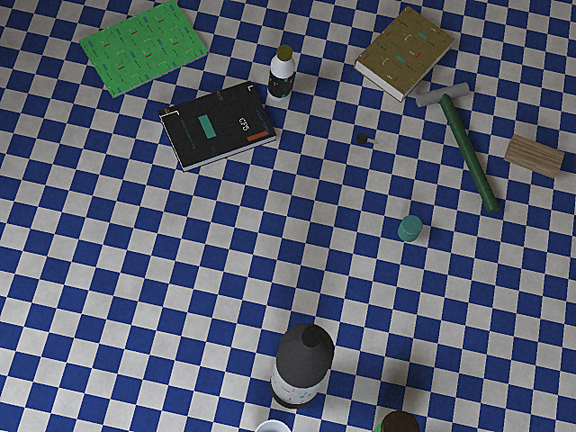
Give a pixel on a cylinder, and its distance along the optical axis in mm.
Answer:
(409,228), 1862 mm

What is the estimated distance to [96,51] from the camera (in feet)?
6.541

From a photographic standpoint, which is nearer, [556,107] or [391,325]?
[391,325]

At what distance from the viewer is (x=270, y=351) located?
1783 mm

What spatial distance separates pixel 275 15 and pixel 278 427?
0.894m

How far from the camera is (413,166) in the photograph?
6.438 feet

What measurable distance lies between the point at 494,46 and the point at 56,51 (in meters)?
0.925

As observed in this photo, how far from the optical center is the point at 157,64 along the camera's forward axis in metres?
1.994

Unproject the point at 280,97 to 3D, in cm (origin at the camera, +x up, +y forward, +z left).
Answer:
(24.1, 198.2, 1.6)

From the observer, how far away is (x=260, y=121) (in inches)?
76.75

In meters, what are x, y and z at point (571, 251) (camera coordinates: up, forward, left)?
(-0.070, 1.917, -0.556)

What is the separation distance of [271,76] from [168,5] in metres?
0.301

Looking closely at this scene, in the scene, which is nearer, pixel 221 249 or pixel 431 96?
pixel 221 249

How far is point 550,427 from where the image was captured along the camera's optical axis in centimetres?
177.0

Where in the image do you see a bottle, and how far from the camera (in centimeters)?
(281, 74), 190.1 centimeters

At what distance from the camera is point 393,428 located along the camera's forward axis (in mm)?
1622

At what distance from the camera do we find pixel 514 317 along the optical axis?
185.1cm

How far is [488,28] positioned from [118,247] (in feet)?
3.046
